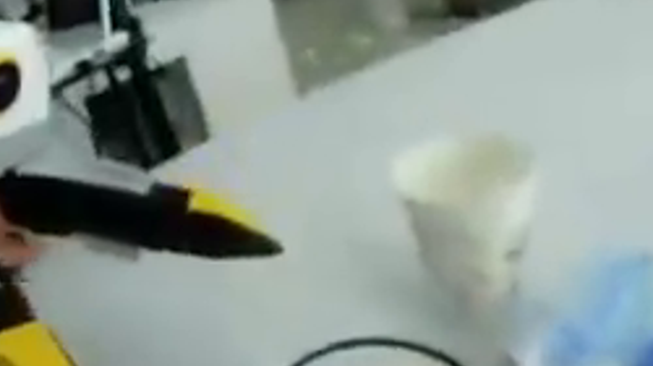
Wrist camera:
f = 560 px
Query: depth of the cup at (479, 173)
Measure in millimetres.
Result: 286 millimetres
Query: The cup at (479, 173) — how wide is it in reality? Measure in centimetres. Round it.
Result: 6 centimetres
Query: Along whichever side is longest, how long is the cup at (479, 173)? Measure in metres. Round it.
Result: 0.09 metres
